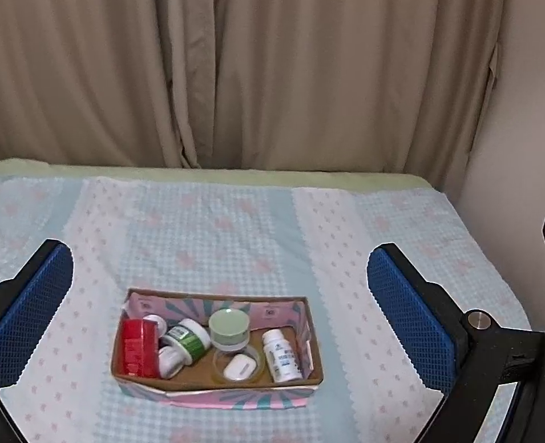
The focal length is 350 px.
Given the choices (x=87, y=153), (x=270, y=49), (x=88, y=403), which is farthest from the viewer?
(x=87, y=153)

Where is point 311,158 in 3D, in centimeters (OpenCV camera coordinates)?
(12.1, -18.8, 105.0)

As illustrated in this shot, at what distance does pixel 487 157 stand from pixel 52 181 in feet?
4.475

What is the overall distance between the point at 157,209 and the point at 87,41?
49.0cm

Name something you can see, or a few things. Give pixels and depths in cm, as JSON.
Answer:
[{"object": "shallow cardboard box", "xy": [130, 378], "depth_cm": 45.7}, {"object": "small white case", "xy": [240, 366], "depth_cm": 58.1}, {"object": "light blue checked sheet", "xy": [222, 229], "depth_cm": 84.8}, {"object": "pale green jar", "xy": [230, 329], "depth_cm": 56.8}, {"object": "white pill bottle", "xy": [282, 355], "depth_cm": 57.7}, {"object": "green-labelled bottle", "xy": [190, 341], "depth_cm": 55.6}]

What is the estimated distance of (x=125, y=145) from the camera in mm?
980

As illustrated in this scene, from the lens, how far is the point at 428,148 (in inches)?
45.37

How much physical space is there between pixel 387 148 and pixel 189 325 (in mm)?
851

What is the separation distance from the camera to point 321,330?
67.8cm

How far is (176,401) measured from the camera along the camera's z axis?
51.1 centimetres

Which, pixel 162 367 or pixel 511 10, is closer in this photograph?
pixel 162 367

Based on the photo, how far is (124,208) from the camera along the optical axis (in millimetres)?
846

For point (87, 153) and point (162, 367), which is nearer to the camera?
point (162, 367)

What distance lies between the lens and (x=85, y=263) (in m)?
0.700

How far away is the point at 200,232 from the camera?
0.835 metres

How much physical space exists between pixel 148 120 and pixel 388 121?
73.8 centimetres

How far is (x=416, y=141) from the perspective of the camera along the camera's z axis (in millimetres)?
1117

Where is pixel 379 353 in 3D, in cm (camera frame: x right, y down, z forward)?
(21.6, 26.8, 64.6)
